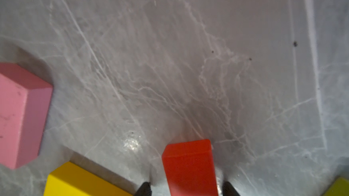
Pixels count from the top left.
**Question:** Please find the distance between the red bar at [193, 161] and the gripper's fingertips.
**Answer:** It's 0.029 metres.

